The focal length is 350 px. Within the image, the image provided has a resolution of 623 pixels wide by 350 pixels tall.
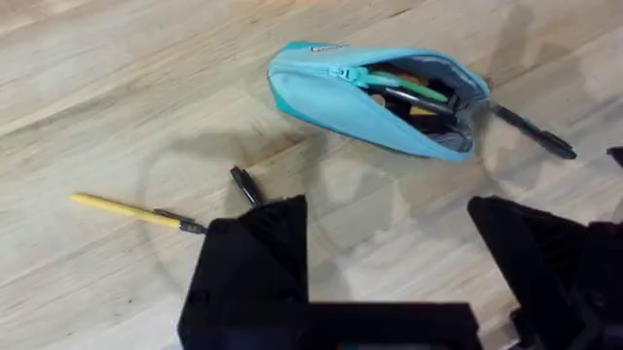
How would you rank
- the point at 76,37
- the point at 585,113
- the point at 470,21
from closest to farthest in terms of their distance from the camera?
the point at 76,37 < the point at 470,21 < the point at 585,113

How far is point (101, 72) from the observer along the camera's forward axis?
376 mm

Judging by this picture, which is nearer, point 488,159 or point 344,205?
point 344,205

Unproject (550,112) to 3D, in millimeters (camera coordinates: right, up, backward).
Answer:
(319, 88, -467)

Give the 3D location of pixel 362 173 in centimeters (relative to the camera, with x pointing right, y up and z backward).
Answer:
(6.5, 0.6, -42.7)

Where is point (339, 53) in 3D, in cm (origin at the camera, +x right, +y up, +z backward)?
(2.9, 11.7, -33.3)

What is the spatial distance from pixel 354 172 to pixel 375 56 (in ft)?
0.479

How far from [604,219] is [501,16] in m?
0.309

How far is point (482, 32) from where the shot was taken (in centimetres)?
44.8

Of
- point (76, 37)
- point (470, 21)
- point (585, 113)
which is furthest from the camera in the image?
point (585, 113)

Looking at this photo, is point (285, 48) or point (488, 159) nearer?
point (285, 48)

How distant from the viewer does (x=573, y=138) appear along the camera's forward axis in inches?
18.67

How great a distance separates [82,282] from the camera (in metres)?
0.376

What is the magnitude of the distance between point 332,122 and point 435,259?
22.0 cm

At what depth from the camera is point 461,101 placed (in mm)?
399

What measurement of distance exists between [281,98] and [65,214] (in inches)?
10.17

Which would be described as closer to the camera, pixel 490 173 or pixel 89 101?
pixel 89 101

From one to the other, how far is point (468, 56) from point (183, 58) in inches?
13.55

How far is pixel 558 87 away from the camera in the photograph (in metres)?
0.468

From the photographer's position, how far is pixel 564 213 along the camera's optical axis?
47.4cm

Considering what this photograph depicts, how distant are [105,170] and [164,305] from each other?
0.160 meters

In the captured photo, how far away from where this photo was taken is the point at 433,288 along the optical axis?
0.445m

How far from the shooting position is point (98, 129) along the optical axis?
37.7 centimetres
